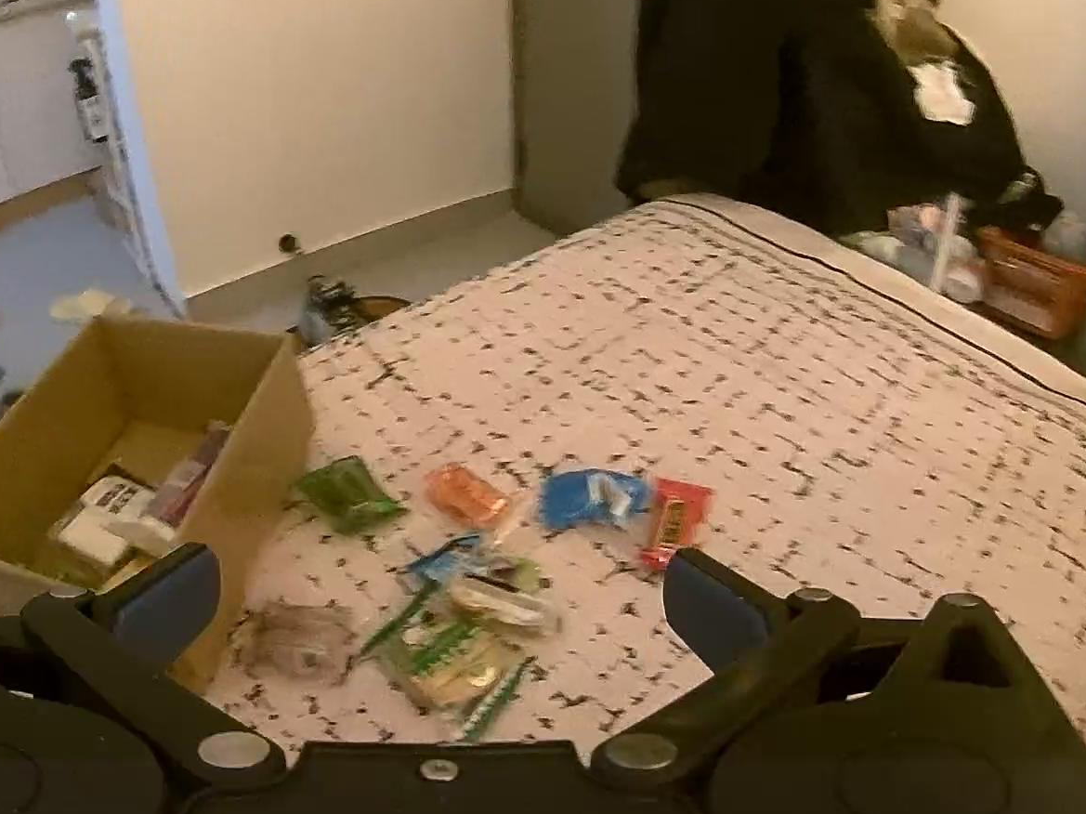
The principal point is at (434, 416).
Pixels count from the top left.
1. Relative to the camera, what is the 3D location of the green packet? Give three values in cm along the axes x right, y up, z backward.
(-5.3, -6.5, -38.6)
